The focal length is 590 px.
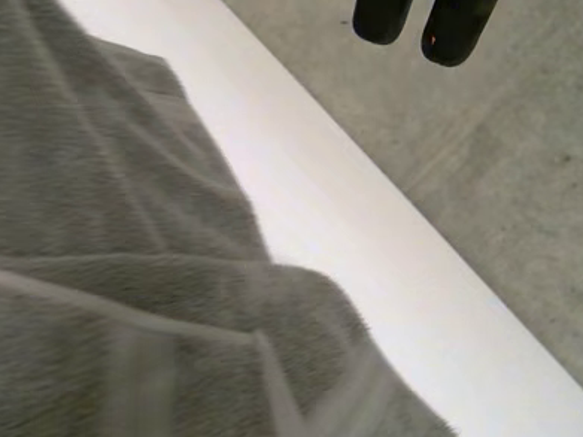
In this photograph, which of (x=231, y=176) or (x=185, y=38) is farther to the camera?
(x=185, y=38)

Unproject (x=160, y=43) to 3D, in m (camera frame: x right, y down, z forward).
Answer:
(-0.146, -0.196, 0.636)

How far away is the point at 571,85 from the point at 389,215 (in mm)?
223

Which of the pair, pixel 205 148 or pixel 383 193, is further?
pixel 383 193

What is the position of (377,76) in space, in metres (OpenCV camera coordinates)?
(0.106, -0.176, 0.737)

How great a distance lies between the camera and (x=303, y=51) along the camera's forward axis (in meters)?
0.794

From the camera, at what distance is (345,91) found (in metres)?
0.763

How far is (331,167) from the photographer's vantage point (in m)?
0.659

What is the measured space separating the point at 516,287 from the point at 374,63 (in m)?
0.305

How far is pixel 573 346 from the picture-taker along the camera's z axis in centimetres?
64.4

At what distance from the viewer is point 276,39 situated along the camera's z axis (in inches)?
32.07

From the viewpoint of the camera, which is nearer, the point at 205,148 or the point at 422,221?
the point at 205,148

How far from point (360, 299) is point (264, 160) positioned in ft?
0.552

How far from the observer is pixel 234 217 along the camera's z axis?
46.8cm

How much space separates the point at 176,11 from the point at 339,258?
398 mm

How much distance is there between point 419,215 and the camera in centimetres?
70.5

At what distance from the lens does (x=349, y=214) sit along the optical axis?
0.614m

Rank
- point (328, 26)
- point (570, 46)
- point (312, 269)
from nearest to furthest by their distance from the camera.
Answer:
1. point (312, 269)
2. point (570, 46)
3. point (328, 26)

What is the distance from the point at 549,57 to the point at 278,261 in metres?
0.374

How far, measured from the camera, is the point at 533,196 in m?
0.652

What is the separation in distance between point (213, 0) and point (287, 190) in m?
0.414

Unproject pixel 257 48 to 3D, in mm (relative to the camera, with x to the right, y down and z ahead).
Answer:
(-47, -235, 797)

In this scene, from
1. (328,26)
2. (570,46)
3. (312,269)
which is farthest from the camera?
(328,26)
